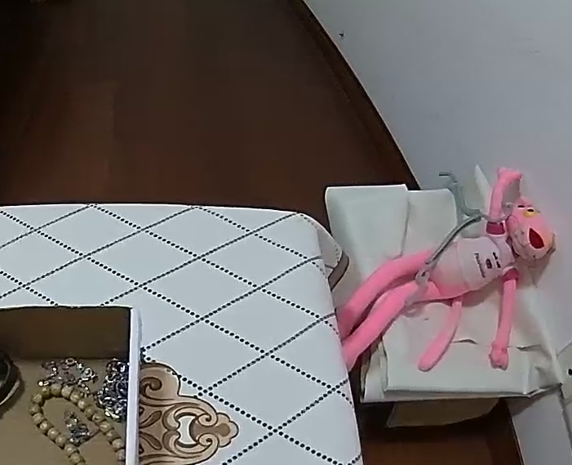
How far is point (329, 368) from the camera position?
0.413 metres

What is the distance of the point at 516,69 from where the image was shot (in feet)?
2.736

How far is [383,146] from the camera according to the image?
4.574 feet

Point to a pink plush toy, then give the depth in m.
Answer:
(467, 279), 0.811 m

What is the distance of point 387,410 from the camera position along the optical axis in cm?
84.0

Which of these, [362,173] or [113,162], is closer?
[113,162]

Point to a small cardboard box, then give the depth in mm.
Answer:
(133, 386), 290 mm

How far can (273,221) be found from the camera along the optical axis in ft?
1.690

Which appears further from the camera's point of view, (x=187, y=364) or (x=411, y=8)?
(x=411, y=8)

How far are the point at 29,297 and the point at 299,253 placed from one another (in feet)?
0.840

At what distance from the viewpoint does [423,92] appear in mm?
1178

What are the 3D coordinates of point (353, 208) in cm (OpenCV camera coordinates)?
(12.4, -4.5, 91.8)

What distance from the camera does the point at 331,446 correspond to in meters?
0.365

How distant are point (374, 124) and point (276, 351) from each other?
3.707 ft

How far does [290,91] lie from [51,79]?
0.743m

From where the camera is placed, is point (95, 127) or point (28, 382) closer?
point (28, 382)

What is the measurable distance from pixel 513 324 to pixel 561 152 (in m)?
0.297

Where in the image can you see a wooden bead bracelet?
[72,426]

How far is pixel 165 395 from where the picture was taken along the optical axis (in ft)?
1.193

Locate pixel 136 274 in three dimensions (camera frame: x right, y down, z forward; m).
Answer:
(-0.133, 0.036, 0.435)
